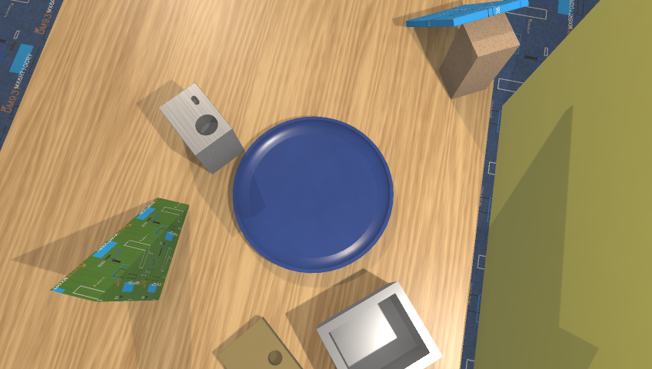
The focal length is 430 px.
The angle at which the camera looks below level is 75 degrees.
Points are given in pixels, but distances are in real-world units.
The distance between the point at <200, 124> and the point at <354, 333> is 11.2 inches.
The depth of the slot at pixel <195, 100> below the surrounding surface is 0.3 inches.
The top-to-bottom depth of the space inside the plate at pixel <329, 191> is 0.4 inches.
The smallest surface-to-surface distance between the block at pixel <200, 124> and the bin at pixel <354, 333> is 8.5 inches.
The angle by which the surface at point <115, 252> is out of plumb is 40 degrees.
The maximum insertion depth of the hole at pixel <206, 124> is 0.8 inches.
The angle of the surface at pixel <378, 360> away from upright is 90 degrees.
